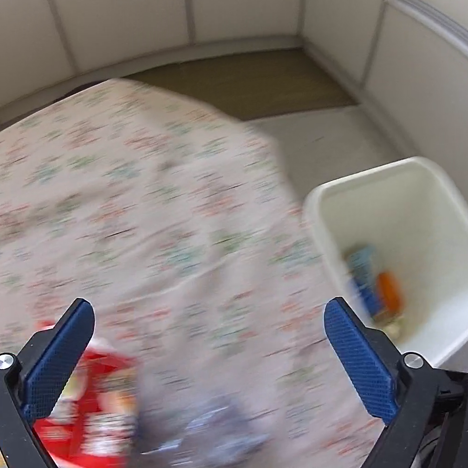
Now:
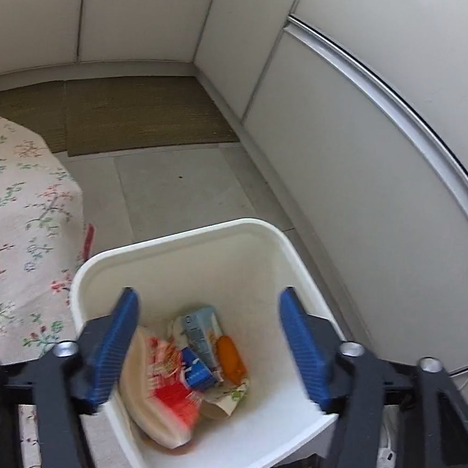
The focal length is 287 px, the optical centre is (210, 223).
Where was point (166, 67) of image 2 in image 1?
[276, 41]
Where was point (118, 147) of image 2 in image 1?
[256, 116]
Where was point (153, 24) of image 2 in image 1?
[257, 3]
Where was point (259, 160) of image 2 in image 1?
[382, 120]
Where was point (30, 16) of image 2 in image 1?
[137, 6]
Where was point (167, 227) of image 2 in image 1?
[317, 183]
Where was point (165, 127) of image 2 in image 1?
[292, 95]
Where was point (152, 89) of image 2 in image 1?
[268, 62]
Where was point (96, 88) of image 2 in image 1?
[215, 66]
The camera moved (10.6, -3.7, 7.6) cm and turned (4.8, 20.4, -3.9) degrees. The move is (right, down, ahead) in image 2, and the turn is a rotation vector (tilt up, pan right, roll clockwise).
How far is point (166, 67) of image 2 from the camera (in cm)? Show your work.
Same point in image 1: (276, 41)
Lens distortion: too large to triangulate
Estimated depth ~ 90.0 cm
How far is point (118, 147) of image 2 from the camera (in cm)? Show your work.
Same point in image 1: (256, 116)
Lens distortion: too large to triangulate
Estimated depth ~ 68.2 cm
